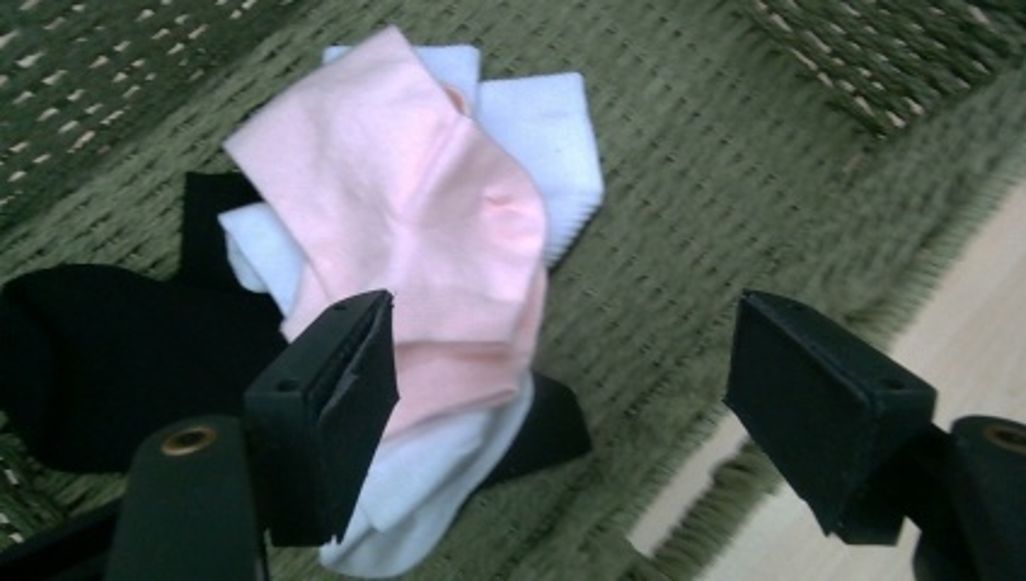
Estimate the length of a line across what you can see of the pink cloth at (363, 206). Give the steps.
Real size ≈ 13.6 cm
Endpoints: (271, 103), (517, 377)
Apparent size = sqrt((517 - 271)^2 + (377 - 103)^2) = 368 px
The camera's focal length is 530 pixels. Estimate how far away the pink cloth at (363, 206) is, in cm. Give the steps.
Distance from the camera = focal length * real size / apparent size = 530 * 13.6 / 368 = 19.6 cm
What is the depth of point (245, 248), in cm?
20.0
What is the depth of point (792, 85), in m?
0.26
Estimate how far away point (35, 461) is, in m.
0.20
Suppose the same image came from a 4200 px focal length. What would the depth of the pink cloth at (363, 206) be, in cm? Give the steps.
Distance from the camera = focal length * real size / apparent size = 4200 * 13.6 / 368 = 155.2 cm
